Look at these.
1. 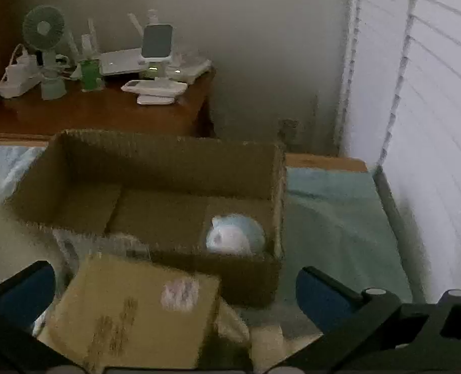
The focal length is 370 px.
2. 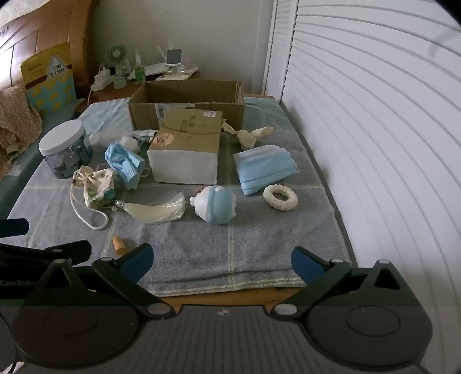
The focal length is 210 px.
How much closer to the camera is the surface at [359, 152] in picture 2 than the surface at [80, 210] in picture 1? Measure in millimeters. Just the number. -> 105
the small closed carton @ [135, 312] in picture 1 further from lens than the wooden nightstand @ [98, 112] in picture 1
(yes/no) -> No.
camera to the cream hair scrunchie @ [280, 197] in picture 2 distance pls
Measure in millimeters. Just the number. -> 293
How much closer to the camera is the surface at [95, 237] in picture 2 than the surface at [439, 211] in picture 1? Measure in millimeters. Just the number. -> 58
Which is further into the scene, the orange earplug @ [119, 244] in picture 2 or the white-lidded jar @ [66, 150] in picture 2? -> white-lidded jar
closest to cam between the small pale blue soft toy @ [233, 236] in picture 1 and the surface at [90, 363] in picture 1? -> surface at [90, 363] in picture 1
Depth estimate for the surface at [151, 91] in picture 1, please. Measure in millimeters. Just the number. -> 715
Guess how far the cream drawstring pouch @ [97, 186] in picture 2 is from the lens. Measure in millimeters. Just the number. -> 266
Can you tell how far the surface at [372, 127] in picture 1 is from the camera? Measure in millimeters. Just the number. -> 623
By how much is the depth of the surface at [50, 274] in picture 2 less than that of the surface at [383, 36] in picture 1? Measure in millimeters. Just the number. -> 491
